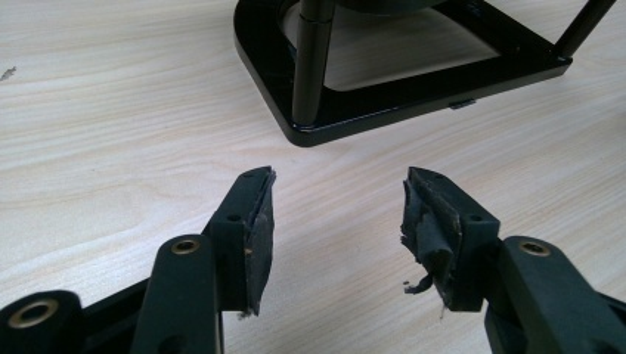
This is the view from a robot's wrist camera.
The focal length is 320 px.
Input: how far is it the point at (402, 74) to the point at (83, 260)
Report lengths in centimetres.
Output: 24.5
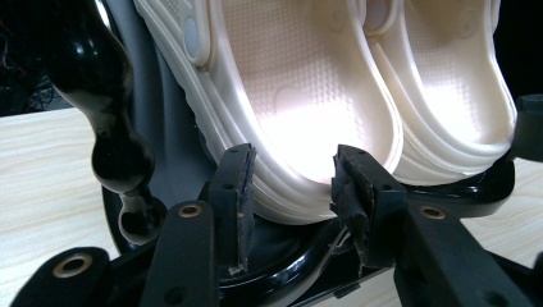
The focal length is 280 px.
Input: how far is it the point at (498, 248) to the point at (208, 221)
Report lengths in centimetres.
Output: 33.4
